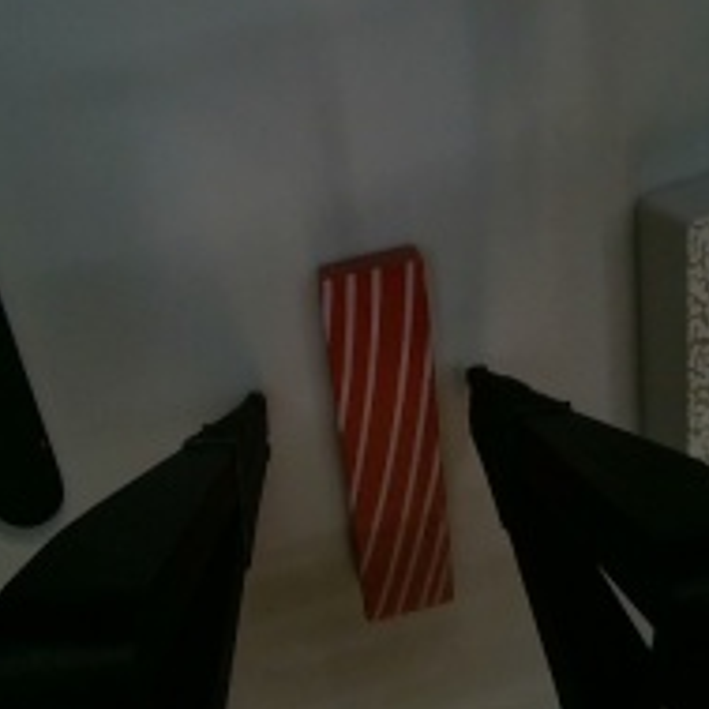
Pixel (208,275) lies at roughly 14.8cm from the camera.
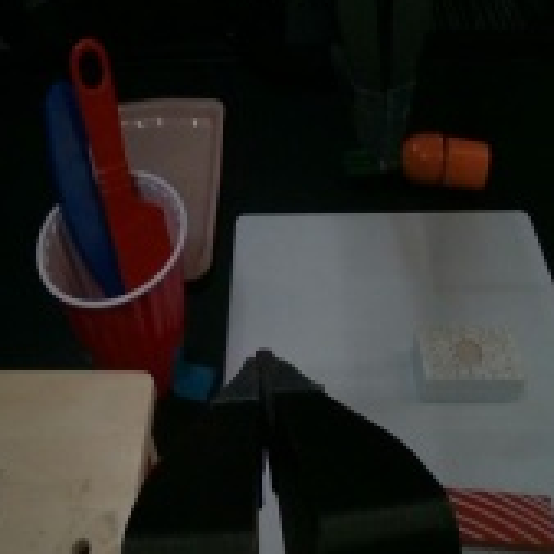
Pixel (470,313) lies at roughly 43.3cm from the camera.
